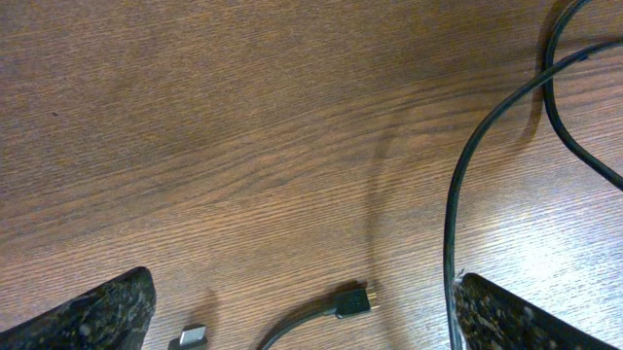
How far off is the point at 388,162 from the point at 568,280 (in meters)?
0.15

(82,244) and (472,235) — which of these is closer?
(82,244)

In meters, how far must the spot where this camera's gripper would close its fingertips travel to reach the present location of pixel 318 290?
0.11

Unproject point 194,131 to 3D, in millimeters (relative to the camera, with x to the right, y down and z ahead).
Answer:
(-73, -27, 195)

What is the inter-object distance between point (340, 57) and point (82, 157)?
6.73 inches

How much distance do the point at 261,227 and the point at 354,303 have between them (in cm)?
7.6

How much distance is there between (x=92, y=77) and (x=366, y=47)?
17.2 cm

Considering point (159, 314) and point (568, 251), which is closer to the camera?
point (159, 314)

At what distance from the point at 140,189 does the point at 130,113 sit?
0.154 feet

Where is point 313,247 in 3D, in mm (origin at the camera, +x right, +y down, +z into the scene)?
(1, 45, 200)

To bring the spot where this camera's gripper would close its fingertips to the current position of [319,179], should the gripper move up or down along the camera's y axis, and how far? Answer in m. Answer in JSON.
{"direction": "up", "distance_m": 0.031}

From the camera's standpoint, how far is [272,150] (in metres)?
0.20

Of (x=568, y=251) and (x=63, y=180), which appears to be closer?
(x=63, y=180)

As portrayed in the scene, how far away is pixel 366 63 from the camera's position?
8.12 inches

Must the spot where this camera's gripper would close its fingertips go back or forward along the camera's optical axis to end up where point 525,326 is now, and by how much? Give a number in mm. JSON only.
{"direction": "back", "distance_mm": 26}

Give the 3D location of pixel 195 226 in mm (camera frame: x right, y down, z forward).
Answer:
(-72, 31, 194)

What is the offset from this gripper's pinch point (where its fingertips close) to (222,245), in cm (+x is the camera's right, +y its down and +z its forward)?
(-5.5, 0.9, 10.0)

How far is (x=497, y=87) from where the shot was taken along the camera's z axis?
214mm

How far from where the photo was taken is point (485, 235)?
210 millimetres

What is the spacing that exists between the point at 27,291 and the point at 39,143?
88mm

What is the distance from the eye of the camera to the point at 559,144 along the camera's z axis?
0.22m

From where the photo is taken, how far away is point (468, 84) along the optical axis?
21.2 cm

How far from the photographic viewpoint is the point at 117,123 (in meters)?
0.19

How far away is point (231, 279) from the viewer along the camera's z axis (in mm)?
195

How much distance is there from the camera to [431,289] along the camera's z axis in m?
0.21
